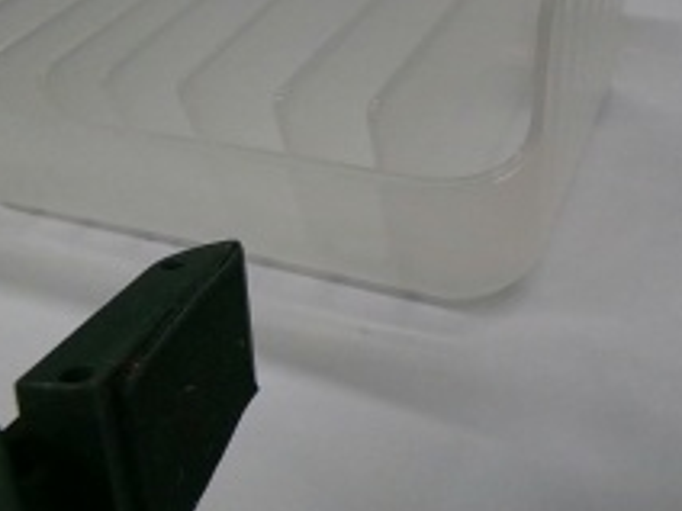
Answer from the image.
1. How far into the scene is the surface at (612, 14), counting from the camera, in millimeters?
approximately 206 mm
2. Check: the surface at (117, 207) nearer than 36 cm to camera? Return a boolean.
true
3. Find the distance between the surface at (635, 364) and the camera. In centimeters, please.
approximately 16.8 cm
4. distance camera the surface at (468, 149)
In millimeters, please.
approximately 218 mm
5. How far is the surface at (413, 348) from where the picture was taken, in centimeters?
approximately 18.9 cm
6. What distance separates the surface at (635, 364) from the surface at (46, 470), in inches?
approximately 5.6 in
